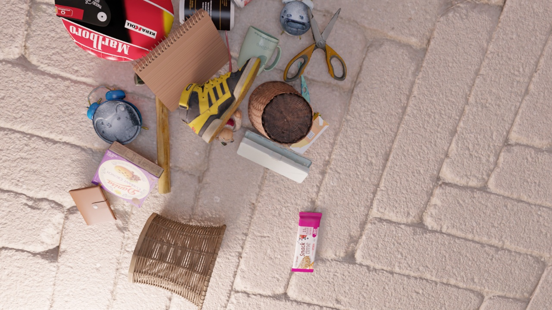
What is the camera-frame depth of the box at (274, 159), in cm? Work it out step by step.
Edges: (241, 140), (308, 172)
Actual span parallel to the image plane ≈ 19.9 cm
Span in the image = √((308 - 241)² + (172 - 140)²) = 74 px
Focal length ≈ 400 px
Distance from the camera = focal length · actual span / span in the image = 400 · 19.9 / 74 = 107.6 cm
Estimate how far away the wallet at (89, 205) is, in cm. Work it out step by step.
Edges: (68, 191), (115, 220)
Actual span parallel to the image plane ≈ 14.7 cm
Span in the image = √((115 - 68)² + (220 - 191)²) = 55 px
Distance from the camera = focal length · actual span / span in the image = 400 · 14.7 / 55 = 106.9 cm
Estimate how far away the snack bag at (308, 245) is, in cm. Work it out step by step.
Edges: (310, 212), (302, 272)
Actual span parallel to the image plane ≈ 18.2 cm
Span in the image = √((310 - 302)² + (272 - 212)²) = 61 px
Distance from the camera = focal length · actual span / span in the image = 400 · 18.2 / 61 = 119.3 cm
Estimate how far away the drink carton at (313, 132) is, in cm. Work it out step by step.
Edges: (322, 118), (296, 152)
Actual span parallel to the image plane ≈ 11.6 cm
Span in the image = √((322 - 296)² + (152 - 118)²) = 43 px
Distance from the camera = focal length · actual span / span in the image = 400 · 11.6 / 43 = 107.9 cm
